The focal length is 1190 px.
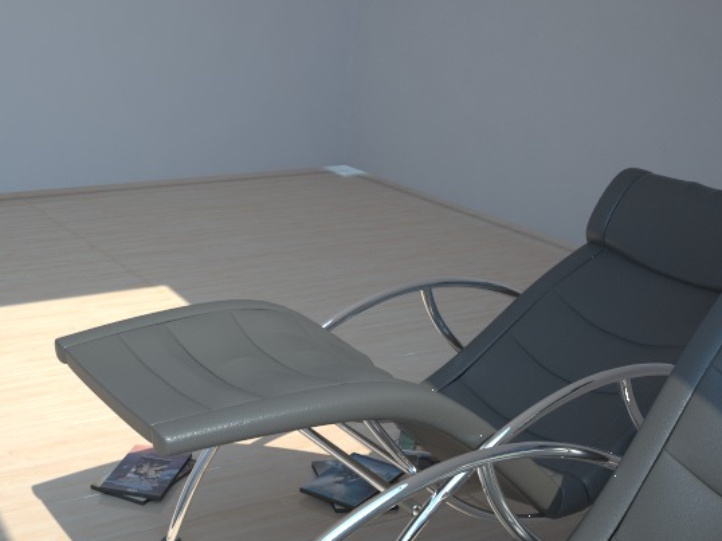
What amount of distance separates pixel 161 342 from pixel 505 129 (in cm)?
435

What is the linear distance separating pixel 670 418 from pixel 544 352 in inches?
37.6

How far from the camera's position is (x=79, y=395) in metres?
4.19

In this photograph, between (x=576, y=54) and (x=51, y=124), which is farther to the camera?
(x=51, y=124)

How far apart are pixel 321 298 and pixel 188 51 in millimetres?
2563

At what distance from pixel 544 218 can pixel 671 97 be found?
1108 millimetres

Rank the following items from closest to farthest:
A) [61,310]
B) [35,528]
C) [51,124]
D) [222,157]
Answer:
[35,528] → [61,310] → [51,124] → [222,157]

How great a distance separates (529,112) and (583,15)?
653 millimetres

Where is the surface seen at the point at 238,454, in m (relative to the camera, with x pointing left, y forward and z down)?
(0.39, 3.83, 0.58)

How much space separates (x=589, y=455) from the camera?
99.8 inches

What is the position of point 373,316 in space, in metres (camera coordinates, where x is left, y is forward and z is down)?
(-0.05, 5.23, 0.20)

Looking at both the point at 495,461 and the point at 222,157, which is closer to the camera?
the point at 495,461

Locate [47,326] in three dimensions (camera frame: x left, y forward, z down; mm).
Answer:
(1289, 4846, 234)

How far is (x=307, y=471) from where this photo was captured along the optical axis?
375cm

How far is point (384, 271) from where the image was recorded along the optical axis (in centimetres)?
590

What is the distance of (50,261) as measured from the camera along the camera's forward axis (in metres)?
5.74

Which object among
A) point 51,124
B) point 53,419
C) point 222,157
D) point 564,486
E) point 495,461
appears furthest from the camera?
point 222,157

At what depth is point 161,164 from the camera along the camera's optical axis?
742 cm

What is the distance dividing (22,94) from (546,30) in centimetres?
301

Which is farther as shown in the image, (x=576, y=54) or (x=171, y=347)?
(x=576, y=54)

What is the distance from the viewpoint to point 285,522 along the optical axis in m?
3.43

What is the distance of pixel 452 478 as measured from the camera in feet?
8.68

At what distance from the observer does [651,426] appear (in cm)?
251
